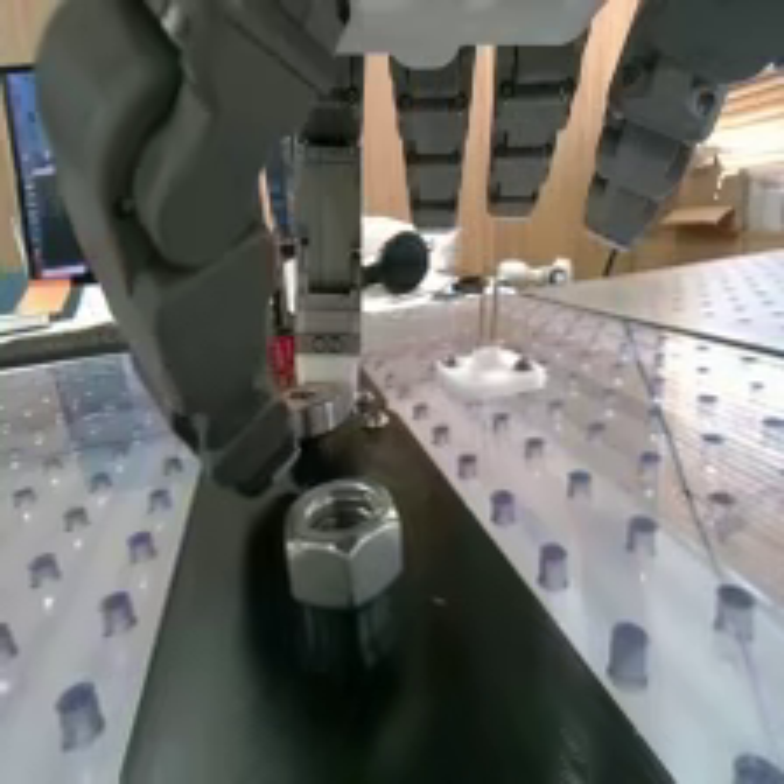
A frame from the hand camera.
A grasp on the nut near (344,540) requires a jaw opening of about 0.7 in.
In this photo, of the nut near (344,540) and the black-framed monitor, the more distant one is the black-framed monitor.
